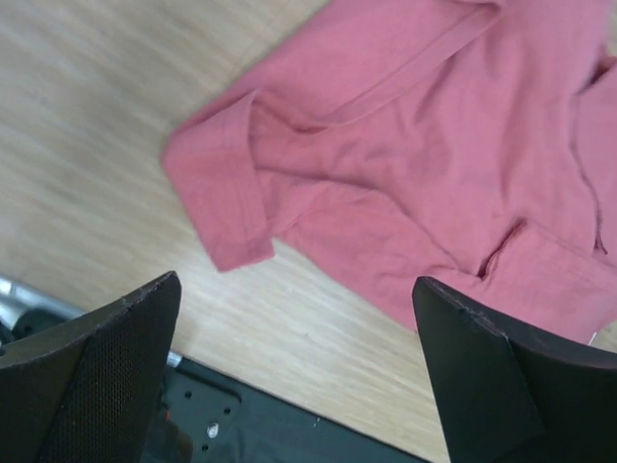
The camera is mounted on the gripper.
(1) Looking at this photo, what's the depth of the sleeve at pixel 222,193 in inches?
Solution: ~13.4 inches.
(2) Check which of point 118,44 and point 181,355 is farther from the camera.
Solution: Point 181,355.
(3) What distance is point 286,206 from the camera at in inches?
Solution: ~14.1 inches.
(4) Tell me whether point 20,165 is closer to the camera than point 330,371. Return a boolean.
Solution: True
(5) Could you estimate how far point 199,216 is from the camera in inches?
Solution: ~13.3 inches.
